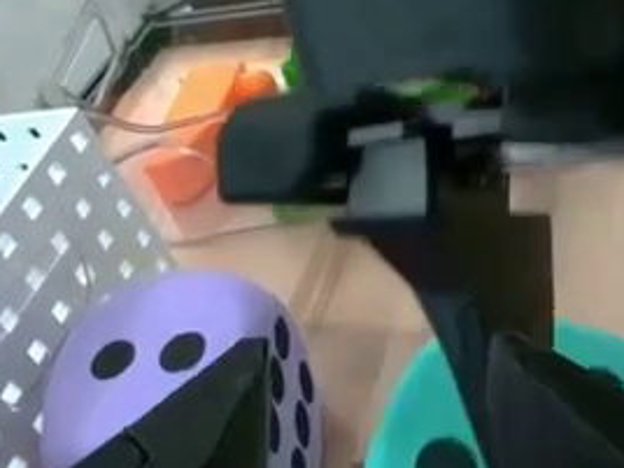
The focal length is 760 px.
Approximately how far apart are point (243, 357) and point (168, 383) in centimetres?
16.0

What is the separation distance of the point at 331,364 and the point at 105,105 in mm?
305

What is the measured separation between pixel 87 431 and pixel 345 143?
13.9cm

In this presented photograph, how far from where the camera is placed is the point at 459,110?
0.537ft

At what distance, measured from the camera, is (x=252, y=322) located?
0.867 ft

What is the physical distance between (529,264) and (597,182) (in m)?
0.205

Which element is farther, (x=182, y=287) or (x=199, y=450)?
(x=182, y=287)

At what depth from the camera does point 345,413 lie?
319 millimetres

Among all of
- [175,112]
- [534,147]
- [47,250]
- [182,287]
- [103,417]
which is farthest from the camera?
[175,112]

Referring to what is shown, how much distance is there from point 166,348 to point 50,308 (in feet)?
0.236

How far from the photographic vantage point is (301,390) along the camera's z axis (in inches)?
11.41

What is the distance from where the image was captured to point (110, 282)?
339mm

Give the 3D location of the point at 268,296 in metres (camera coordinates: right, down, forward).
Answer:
(-0.016, 0.023, 0.279)

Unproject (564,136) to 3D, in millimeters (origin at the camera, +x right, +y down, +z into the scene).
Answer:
(52, -20, 155)

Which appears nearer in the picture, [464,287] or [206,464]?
[206,464]

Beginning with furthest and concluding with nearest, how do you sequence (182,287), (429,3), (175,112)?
(175,112), (182,287), (429,3)

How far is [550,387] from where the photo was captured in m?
0.085

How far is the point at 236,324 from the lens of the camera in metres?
0.260

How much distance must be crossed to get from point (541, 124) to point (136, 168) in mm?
382

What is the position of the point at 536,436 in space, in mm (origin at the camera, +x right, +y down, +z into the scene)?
(26, 23, 86)

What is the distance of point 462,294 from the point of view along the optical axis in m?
0.163

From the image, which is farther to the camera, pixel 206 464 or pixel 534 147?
pixel 534 147

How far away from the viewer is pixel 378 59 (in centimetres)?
9.4
